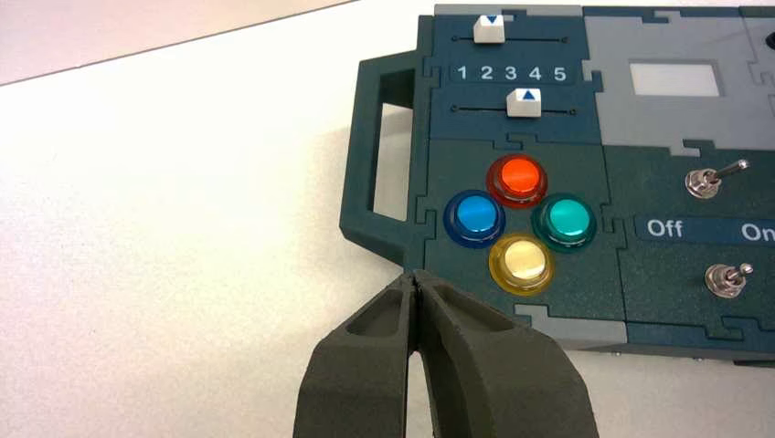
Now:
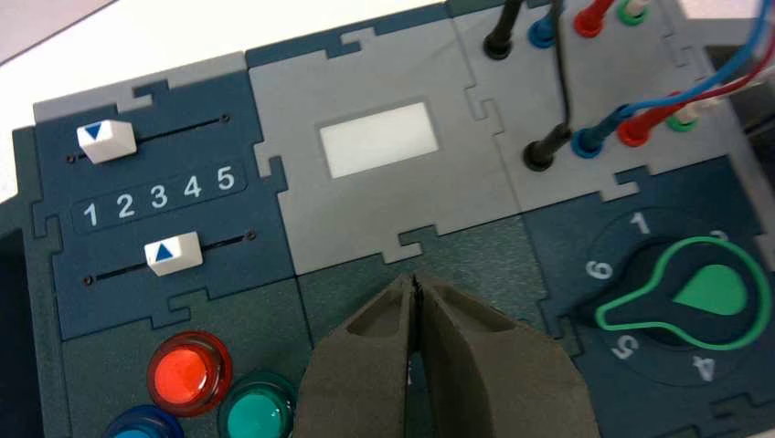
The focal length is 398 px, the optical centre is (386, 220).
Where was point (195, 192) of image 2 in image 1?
[536, 76]
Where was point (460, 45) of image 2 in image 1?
[747, 35]
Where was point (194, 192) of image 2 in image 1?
[536, 77]
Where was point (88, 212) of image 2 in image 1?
[460, 70]
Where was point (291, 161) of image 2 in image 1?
[607, 76]
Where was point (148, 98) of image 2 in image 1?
[511, 17]
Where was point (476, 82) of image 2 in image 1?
[757, 60]
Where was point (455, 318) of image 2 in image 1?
on the gripper
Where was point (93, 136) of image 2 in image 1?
[491, 21]
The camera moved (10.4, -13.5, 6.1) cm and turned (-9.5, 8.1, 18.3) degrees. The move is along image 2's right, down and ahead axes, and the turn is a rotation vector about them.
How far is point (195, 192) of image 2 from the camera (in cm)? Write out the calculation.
Match in image 1: (536, 76)
Lens distortion: small
With the camera's turn undone = (536, 76) rotated by (9.5, -8.1, -18.3) degrees = (420, -31)
Disparity in x = 420 − 195 = 225 px
Pixels from centre = 420 − 386 = 34 px
Depth = (focal length × move right − pixels from centre × move ahead) ÷ disparity = (398 × 10.4 − 34 × 6.1) ÷ 225 = (4139.2 − 207.4) ÷ 225 = 3931.8 ÷ 225 = 17.5 cm
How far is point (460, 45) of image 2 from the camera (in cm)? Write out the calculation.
Match in image 1: (747, 35)
Lens distortion: small
With the camera's turn undone = (747, 35) rotated by (9.5, -8.1, -18.3) degrees = (606, -128)
Disparity in y = -128 − 45 = -173 px
Pixels from centre = -128 − 220 = -348 px
Depth = (focal length × move down − pixels from centre × move ahead) ÷ disparity = (398 × (-13.5) − (-348) × 6.1) ÷ (-173) = (-5373 − (-2122.8)) ÷ (-173) = -3250.2 ÷ (-173) = 18.8 cm
